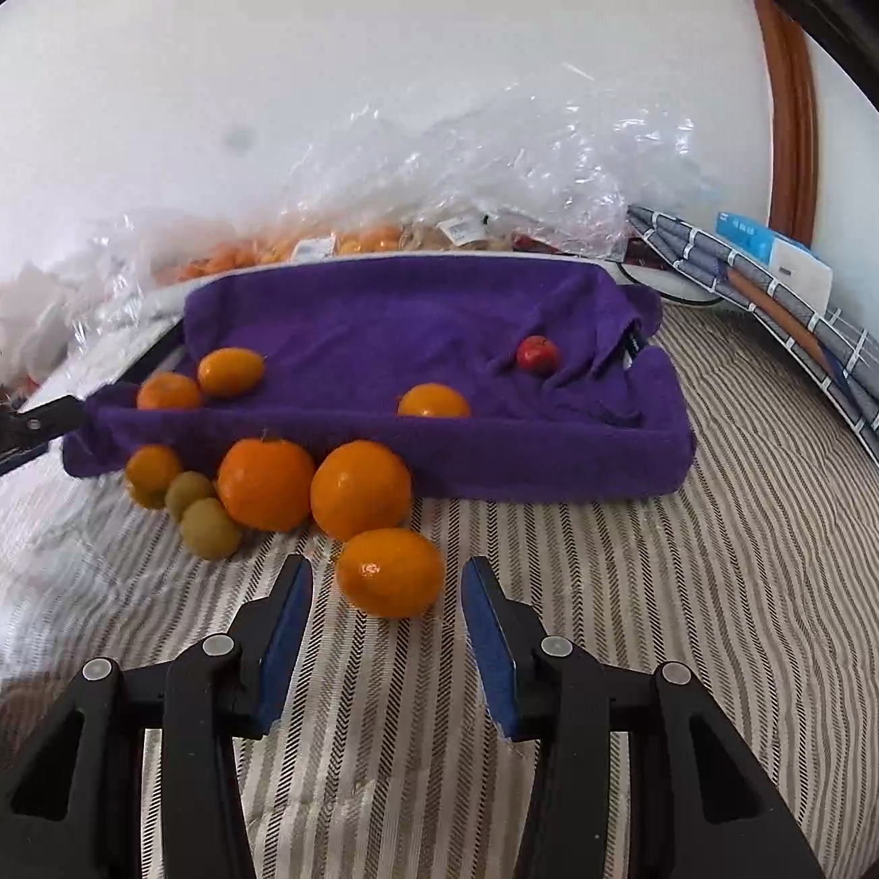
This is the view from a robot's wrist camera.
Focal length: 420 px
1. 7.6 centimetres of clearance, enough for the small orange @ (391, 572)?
Yep.
